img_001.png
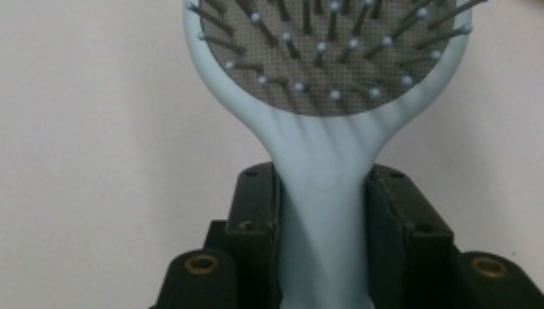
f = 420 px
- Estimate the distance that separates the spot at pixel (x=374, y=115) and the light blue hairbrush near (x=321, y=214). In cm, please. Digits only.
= 2.4
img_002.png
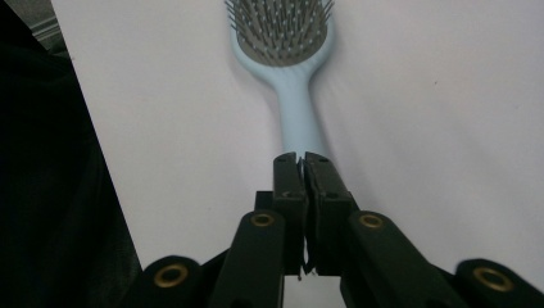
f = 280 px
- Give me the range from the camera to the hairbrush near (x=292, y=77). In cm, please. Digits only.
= 18.1
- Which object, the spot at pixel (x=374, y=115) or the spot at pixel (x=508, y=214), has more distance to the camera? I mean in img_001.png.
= spot at pixel (x=508, y=214)
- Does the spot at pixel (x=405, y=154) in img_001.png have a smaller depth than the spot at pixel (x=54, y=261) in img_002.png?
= Yes.
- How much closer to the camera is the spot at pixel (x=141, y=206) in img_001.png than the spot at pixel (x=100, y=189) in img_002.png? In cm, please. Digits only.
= 5.7
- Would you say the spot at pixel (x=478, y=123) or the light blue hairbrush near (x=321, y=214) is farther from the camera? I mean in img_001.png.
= spot at pixel (x=478, y=123)
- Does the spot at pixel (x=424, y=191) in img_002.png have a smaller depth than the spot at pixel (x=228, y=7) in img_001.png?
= No.
